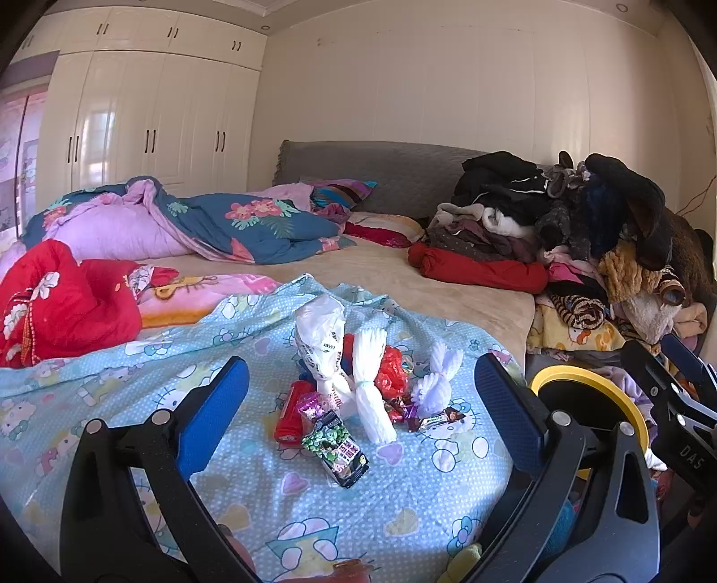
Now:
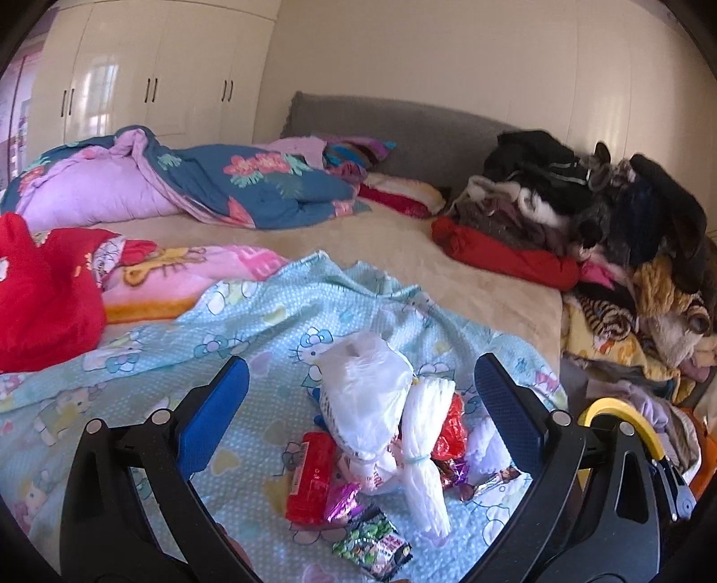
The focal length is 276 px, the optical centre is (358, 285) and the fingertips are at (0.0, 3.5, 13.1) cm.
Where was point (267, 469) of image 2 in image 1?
[264, 409]
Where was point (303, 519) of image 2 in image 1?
[287, 436]
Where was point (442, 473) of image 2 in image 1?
[394, 409]
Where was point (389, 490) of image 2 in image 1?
[350, 416]
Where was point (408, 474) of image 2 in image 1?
[357, 394]
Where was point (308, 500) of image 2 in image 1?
[290, 420]
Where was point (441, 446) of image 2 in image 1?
[384, 382]
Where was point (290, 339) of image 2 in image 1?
[283, 330]
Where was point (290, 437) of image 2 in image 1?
[282, 390]
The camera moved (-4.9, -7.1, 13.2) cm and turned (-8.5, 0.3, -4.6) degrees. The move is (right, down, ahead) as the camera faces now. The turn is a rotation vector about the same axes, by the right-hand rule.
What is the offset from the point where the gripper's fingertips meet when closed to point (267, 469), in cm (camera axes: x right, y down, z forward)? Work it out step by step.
Match in image 1: (264, 409)
Lens distortion: too large to triangulate
Depth by eye ≈ 20.8 cm
Right of the camera ≈ -8.6 cm
Down from the camera ≈ 17.4 cm
From the fingertips = (right, down, depth) - fingertips = (-8.6, 17.4, 20.8) - (0.0, 3.5, 13.1) = (-8.6, 13.9, 7.7) cm
If I closed now, would that point be between the fingertips? no
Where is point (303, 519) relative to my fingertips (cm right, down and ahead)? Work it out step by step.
Match in image 1: (287, 436)
Lens distortion: too large to triangulate
Depth by eye ≈ 16.0 cm
Right of the camera ≈ -4.5 cm
Down from the camera ≈ 19.0 cm
From the fingertips = (right, down, depth) - fingertips = (-4.5, 19.0, 16.0) - (0.0, 3.5, 13.1) = (-4.5, 15.5, 2.9) cm
If I closed now, would that point be between the fingertips? no
